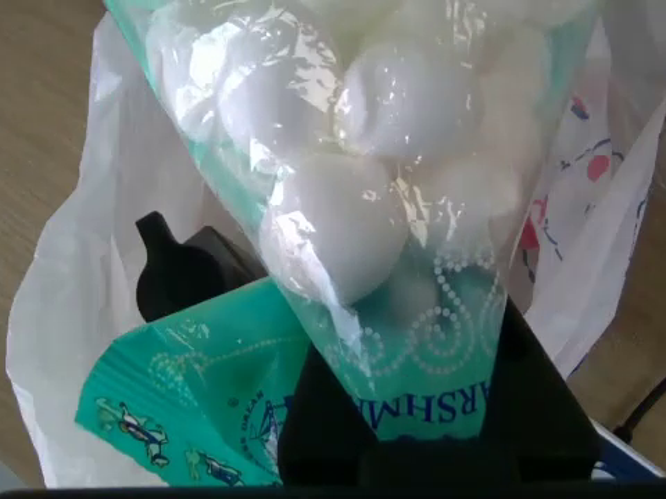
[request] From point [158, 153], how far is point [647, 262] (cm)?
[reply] Straight line: 29.8 cm.
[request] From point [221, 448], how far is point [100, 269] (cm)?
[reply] Straight line: 10.3 cm.
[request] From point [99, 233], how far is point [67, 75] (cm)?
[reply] Straight line: 24.2 cm.
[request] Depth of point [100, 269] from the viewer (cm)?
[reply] Around 17.3 cm.
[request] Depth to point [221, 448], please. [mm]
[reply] 99 mm or so.
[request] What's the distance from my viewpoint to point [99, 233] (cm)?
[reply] Roughly 17.2 cm from the viewpoint.
